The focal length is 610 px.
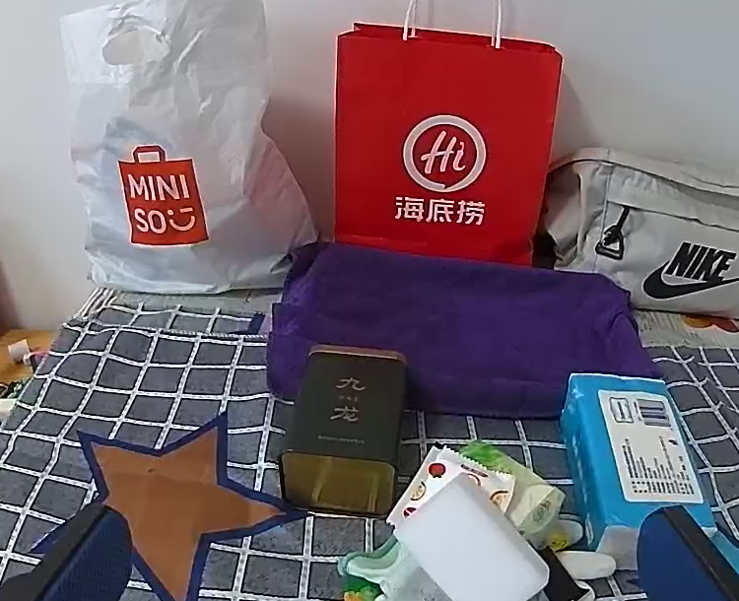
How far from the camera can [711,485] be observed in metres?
0.45

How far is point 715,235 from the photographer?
2.082ft

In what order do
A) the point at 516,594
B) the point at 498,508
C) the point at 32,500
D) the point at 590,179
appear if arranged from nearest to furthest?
the point at 516,594 → the point at 498,508 → the point at 32,500 → the point at 590,179

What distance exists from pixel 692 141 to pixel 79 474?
0.81 meters

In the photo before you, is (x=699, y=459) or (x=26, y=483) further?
(x=699, y=459)

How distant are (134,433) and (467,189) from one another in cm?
41.3

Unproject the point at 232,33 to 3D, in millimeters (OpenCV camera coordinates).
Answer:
(-121, -236, 488)

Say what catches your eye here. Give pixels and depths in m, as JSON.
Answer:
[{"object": "blue tissue pack", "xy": [632, 455], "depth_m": 0.402}, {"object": "dark tin", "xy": [345, 428], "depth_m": 0.411}, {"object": "white sponge block", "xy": [469, 555], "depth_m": 0.309}, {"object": "folded purple towel", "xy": [455, 334], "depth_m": 0.607}]

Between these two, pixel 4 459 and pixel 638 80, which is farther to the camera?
pixel 638 80

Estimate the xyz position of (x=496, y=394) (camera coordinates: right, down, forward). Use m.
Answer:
(0.107, 0.079, 0.499)

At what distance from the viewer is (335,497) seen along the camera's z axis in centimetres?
41.3

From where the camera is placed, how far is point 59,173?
2.478 feet

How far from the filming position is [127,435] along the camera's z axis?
1.527 feet

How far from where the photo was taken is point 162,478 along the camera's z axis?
17.01 inches

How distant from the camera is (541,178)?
631 mm

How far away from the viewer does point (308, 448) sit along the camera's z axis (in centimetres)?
39.4

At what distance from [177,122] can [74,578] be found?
19.57 inches

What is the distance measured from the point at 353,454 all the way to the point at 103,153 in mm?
390
